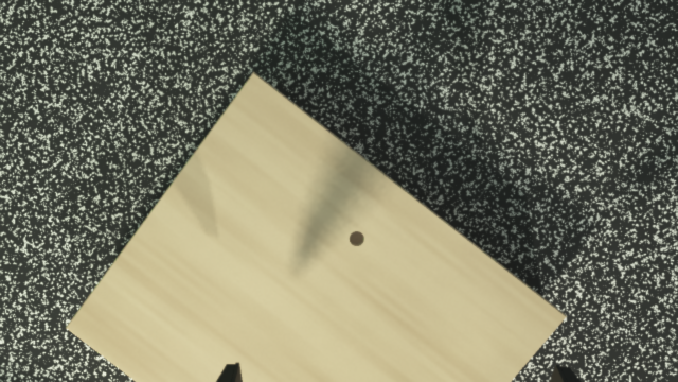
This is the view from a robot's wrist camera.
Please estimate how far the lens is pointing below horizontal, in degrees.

85 degrees

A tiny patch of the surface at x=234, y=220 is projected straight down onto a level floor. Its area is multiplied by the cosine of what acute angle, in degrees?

0 degrees

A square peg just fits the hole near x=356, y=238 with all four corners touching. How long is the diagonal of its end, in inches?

0.2 inches

